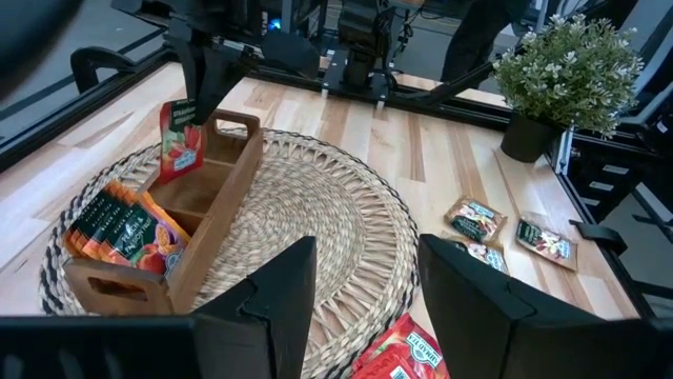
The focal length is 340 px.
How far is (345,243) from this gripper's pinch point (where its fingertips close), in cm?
26.9

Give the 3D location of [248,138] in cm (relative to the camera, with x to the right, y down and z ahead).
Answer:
(-11.0, -6.6, 41.8)

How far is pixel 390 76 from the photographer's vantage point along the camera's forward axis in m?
0.648

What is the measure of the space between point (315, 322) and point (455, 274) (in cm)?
24.9

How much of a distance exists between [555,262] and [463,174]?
177 millimetres

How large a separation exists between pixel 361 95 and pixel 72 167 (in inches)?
17.87

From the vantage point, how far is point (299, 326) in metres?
0.080

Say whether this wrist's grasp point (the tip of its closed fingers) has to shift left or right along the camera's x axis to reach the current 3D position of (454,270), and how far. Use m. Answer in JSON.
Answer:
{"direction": "right", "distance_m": 0.017}

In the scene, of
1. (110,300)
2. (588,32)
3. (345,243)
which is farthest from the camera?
(588,32)

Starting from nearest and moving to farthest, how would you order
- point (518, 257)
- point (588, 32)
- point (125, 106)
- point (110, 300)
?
1. point (110, 300)
2. point (518, 257)
3. point (588, 32)
4. point (125, 106)

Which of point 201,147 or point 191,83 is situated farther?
point 201,147

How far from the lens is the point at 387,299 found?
330mm

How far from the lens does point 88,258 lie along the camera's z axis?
0.775 feet

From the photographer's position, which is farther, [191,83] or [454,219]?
[454,219]

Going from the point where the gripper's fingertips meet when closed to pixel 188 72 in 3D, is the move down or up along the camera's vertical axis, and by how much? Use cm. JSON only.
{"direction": "up", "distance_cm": 13.0}

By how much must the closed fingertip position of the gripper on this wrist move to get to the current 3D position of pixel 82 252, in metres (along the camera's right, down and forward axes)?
(-0.188, 0.022, 0.124)

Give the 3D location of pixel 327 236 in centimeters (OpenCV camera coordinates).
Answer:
(-1.2, 4.9, 38.0)

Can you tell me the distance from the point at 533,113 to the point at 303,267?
21.26 inches

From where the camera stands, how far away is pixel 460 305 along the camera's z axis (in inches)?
3.03

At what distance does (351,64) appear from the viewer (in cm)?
62.4

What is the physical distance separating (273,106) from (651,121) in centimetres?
72.2

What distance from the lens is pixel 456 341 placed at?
3.12 inches

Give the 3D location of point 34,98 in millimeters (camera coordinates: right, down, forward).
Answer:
(-1641, -507, 1817)

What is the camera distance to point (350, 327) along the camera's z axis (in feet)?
0.992

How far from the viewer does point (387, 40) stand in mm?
571

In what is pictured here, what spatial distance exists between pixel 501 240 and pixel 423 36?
3.478 m
